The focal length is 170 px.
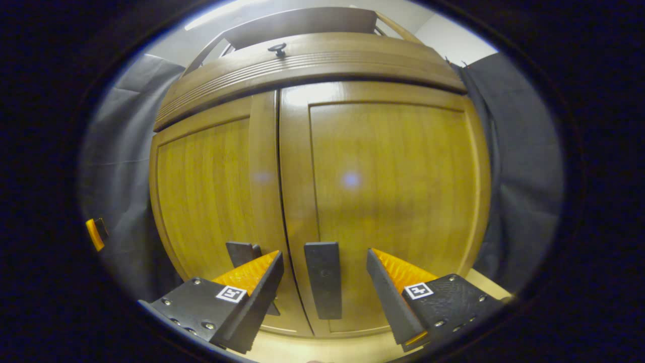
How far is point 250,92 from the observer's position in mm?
159

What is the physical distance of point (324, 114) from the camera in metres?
0.15

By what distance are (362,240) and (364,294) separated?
0.317 feet

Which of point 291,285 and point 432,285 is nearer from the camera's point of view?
point 432,285

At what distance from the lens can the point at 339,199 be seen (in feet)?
0.51

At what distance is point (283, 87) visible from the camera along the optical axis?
0.16 m

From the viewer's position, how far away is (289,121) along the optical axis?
0.513 feet

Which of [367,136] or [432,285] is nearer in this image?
[432,285]

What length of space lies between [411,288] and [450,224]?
0.433 ft

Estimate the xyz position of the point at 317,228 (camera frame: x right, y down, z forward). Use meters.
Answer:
(-0.006, 0.050, 0.158)

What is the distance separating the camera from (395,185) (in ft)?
0.50

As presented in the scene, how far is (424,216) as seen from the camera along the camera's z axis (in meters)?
0.15

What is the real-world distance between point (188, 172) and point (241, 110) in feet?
0.40

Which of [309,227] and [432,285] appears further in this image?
[309,227]

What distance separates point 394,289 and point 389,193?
104 mm

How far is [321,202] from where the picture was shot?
0.517 ft

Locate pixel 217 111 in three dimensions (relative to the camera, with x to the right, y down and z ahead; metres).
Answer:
(-0.143, -0.113, 0.162)

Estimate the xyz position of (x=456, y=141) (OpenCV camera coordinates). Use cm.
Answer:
(16.5, -6.2, 14.2)

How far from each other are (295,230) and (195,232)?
162 mm

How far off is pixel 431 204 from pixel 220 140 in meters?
0.26

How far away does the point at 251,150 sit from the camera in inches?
6.34
